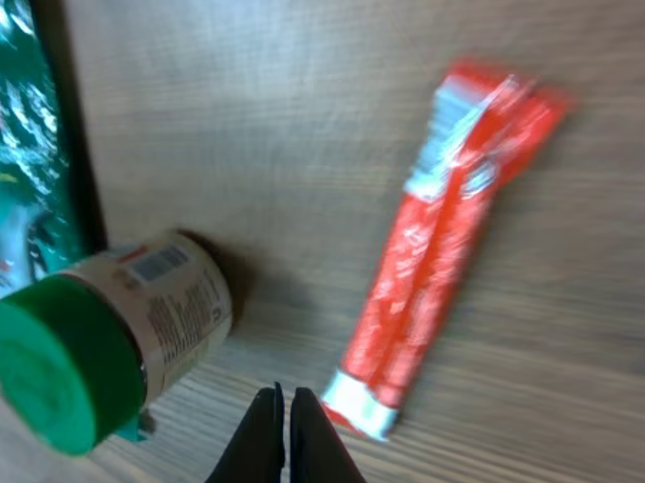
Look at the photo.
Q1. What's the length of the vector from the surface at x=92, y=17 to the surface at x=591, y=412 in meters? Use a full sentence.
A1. The distance separating the surface at x=92, y=17 and the surface at x=591, y=412 is roughly 0.253 metres.

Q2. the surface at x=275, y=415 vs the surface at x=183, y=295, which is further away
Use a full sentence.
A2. Checking the surface at x=275, y=415 against the surface at x=183, y=295, the farther from the camera turns out to be the surface at x=183, y=295.

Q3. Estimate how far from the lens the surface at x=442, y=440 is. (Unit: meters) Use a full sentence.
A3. Looking through the camera, the surface at x=442, y=440 is about 0.192 metres away.

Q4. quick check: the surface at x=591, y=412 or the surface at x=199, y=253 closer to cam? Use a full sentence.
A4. Weighing the surface at x=591, y=412 against the surface at x=199, y=253 for camera distance, the nearer is the surface at x=591, y=412.

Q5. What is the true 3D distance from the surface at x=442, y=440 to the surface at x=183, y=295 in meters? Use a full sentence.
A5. Between the surface at x=442, y=440 and the surface at x=183, y=295, the distance is 0.121 metres.

